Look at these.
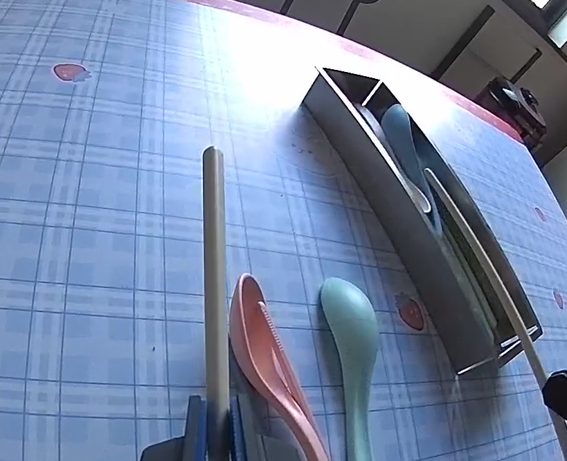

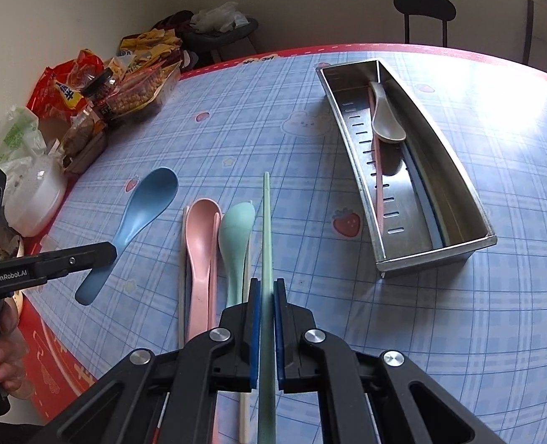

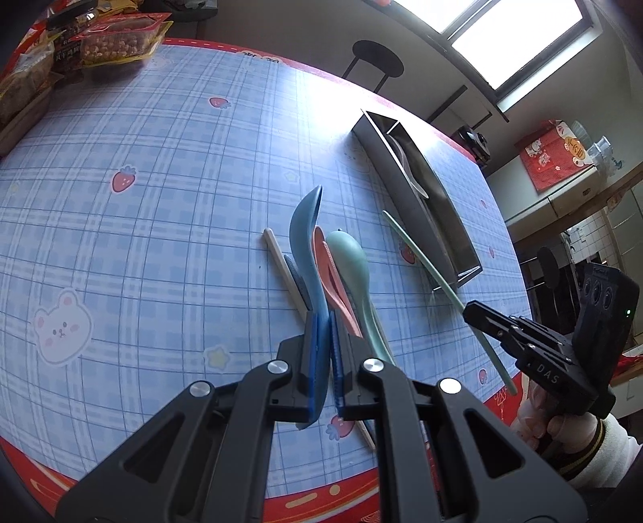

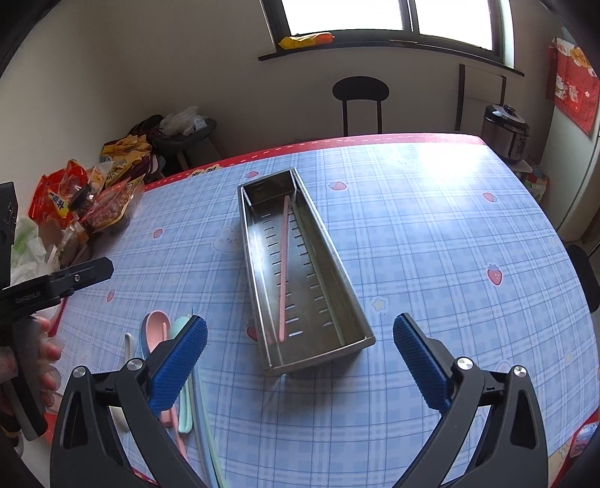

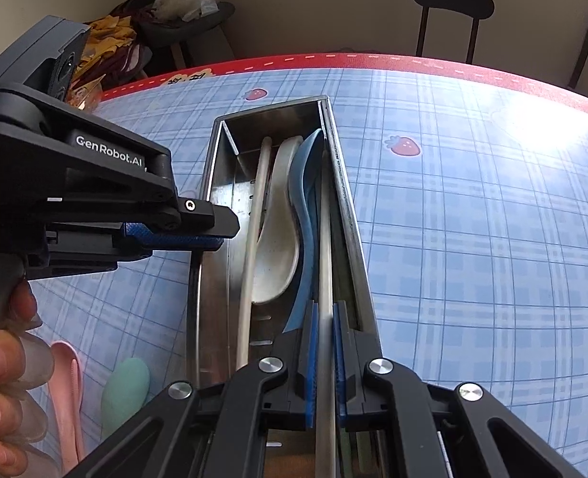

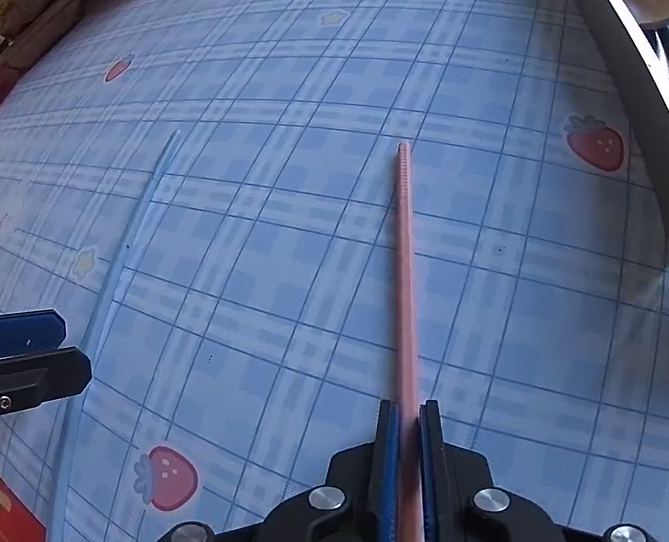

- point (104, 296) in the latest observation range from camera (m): 0.190
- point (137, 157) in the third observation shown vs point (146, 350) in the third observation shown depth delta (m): 0.043
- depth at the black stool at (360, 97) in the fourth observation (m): 0.824
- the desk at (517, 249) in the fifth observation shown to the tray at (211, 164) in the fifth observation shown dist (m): 0.231
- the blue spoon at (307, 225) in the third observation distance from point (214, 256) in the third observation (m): 0.096
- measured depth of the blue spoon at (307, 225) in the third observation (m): 0.136
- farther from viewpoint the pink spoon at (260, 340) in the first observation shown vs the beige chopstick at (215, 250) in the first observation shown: pink spoon
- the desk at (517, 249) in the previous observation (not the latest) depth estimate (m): 0.166
